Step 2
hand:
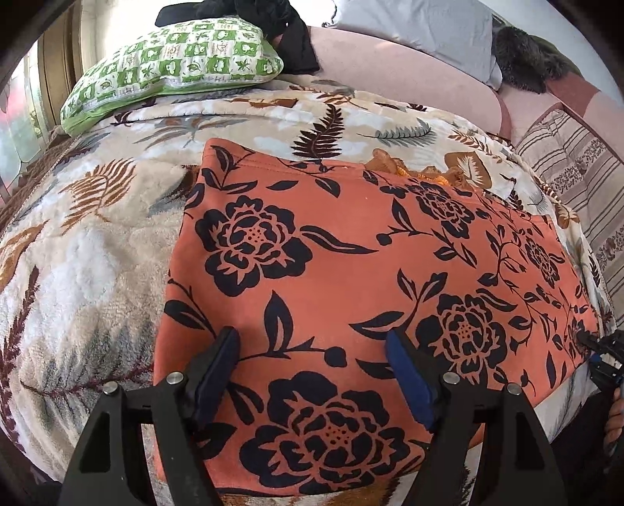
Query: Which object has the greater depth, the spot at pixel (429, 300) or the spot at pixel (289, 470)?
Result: the spot at pixel (429, 300)
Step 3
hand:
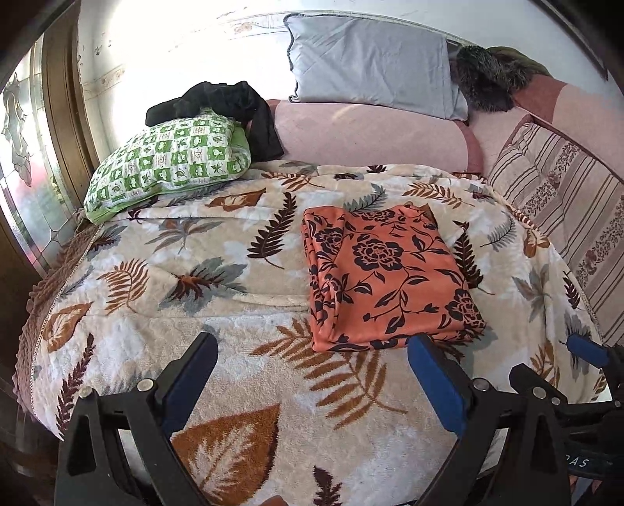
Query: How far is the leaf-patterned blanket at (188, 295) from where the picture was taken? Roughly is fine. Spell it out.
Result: three hundred twenty-five millimetres
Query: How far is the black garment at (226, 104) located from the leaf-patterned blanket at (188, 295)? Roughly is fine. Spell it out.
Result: five hundred eighty-three millimetres
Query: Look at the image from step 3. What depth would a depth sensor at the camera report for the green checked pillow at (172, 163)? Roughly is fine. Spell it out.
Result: four hundred eighty-three millimetres
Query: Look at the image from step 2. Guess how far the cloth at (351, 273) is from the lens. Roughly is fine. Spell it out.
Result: one hundred forty millimetres
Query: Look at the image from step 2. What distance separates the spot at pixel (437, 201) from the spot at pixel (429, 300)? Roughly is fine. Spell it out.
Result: one hundred fourteen millimetres
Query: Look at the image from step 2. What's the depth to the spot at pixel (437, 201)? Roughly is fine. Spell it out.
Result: one hundred ninety-eight millimetres
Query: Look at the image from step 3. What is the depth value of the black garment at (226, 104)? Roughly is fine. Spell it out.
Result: five hundred sixty-three millimetres
